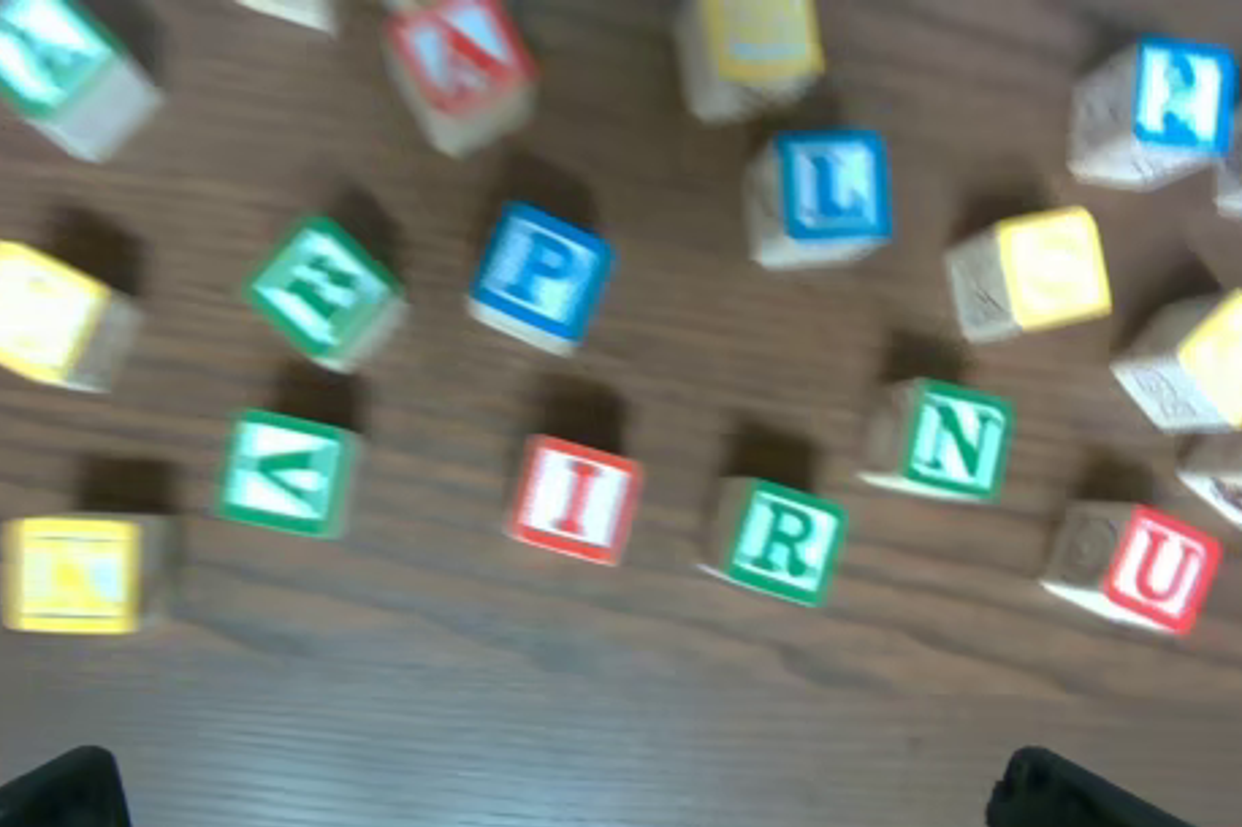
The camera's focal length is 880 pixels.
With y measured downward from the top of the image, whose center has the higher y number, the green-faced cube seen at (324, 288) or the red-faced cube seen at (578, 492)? the red-faced cube
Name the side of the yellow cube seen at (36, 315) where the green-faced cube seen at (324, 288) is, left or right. right
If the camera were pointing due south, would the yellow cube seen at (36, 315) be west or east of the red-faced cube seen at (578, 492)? east
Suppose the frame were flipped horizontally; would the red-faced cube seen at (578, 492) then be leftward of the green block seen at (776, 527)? no
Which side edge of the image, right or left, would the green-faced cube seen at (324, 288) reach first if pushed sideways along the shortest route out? left
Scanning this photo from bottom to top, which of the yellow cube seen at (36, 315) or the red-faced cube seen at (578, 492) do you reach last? the yellow cube
